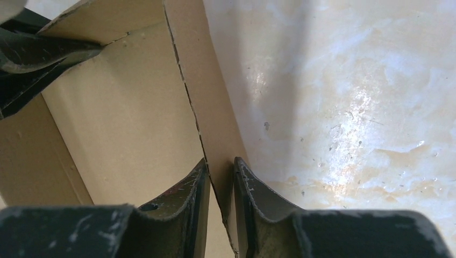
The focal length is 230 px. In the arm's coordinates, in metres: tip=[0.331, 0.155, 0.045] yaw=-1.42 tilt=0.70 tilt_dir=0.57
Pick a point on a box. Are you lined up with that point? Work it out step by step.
Box: at (136, 118)
Spot straight below the gripper: (222, 162)
Error right in the image: about -0.087 m
Error up in the image: about 0.017 m
Image right, in the arm's axes = (cos(yaw), sin(yaw)) = (cos(-1.42), sin(-1.42)) = (0.150, -0.989)
Image up, in the arm's axes = (-sin(yaw), cos(yaw)) = (0.989, 0.150)
Move = error right * image right + error up * image up = -0.087 * (0.150, -0.989) + 0.017 * (0.989, 0.150) = (0.004, 0.089) m
Target = tip + move = (0.331, 0.155) + (0.004, 0.089) = (0.335, 0.244) m
Distance to move = sqrt(0.004^2 + 0.089^2) = 0.089 m
Lined up (within 0.02 m)? 0.089 >= 0.02, so no
